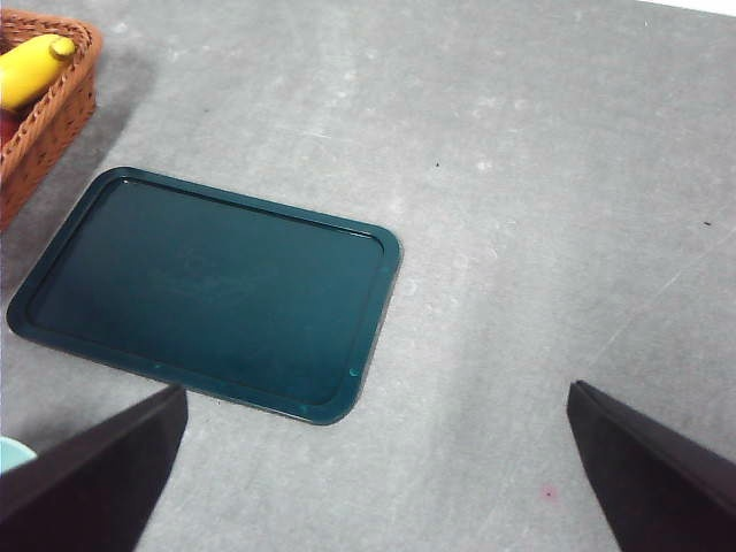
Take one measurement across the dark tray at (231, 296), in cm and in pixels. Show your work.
True span ≈ 27.0 cm
Edge pixels: (50, 243), (375, 332)
Span in pixels = √((375 − 50)² + (332 − 243)²) = 337 px
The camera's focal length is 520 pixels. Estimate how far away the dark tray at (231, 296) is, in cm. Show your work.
Distance = focal length × true span ÷ span in pixels = 520 × 27.0 ÷ 337 = 41.7 cm
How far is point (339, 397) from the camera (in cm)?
35.4
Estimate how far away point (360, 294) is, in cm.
39.5
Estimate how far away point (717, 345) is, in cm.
37.8
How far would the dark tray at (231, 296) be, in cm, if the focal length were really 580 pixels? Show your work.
Distance = focal length × true span ÷ span in pixels = 580 × 27.0 ÷ 337 = 46.5 cm
